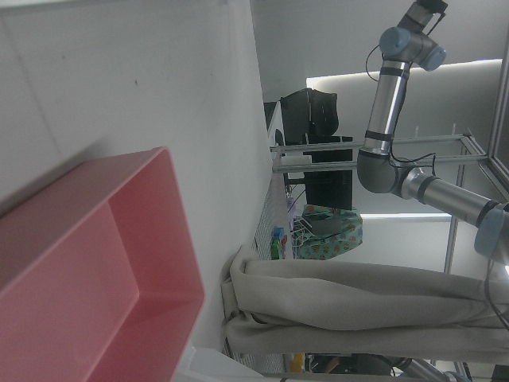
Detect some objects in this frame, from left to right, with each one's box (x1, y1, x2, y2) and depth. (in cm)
- pink plastic box: [0, 148, 204, 382]; 46.5 cm
- beige cloth: [223, 248, 509, 364]; 87.6 cm

